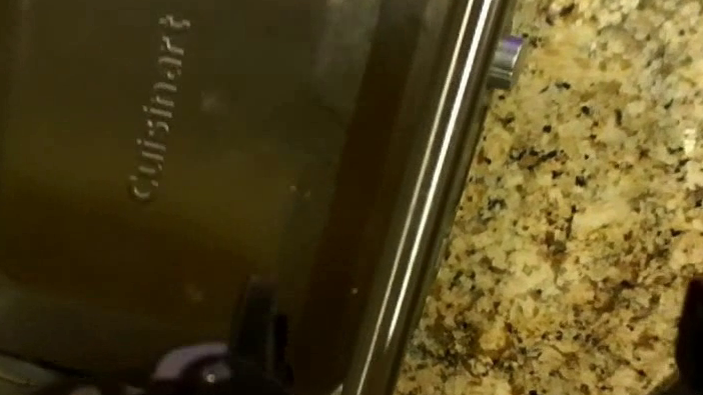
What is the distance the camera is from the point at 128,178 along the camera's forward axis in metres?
0.350

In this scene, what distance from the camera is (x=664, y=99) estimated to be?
17.77 inches

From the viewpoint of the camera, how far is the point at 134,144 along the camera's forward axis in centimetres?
34.6

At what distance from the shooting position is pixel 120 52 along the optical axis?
33.6cm

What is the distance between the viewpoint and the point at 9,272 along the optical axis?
369 mm

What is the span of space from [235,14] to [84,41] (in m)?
0.071

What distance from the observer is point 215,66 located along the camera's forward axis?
0.333 meters

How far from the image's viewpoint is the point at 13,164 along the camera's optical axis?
353 mm

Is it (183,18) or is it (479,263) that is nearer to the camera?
(183,18)

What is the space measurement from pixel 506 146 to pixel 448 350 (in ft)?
0.466

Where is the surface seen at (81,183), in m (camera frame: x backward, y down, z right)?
(-0.353, -0.006, -0.129)

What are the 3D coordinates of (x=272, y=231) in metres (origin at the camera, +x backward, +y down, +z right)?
(-0.349, 0.016, -0.037)

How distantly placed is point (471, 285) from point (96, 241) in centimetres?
24.1

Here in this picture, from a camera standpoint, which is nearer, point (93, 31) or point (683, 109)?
point (93, 31)

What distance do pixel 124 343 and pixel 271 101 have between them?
14.7 cm

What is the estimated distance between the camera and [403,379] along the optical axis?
499 mm

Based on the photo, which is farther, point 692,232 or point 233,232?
point 692,232

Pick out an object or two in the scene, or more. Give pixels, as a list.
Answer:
- handle (443, 144)
